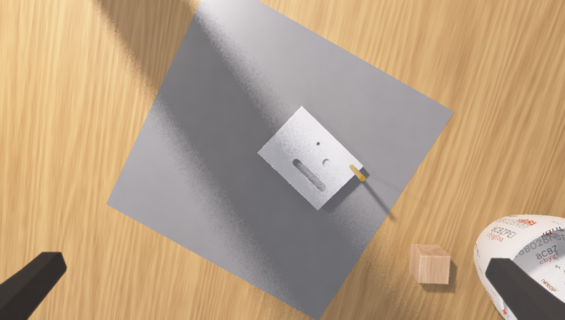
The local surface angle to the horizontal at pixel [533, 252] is 0°.
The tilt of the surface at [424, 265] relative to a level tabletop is 2°.
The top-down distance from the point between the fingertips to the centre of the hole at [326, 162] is 4 centimeters.
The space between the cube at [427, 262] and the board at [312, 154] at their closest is 11 centimeters.
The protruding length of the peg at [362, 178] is 6 centimeters.
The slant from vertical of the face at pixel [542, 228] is 1°.
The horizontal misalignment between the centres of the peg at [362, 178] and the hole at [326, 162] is 3 centimeters.
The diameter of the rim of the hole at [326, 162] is 1 centimeter.
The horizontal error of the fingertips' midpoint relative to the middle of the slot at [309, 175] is 3 centimeters.
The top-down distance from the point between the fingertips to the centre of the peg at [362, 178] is 7 centimeters.
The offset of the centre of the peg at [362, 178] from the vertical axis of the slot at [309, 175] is 5 centimeters.
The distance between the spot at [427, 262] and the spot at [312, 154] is 18 centimeters.
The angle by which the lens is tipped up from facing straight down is 9°.
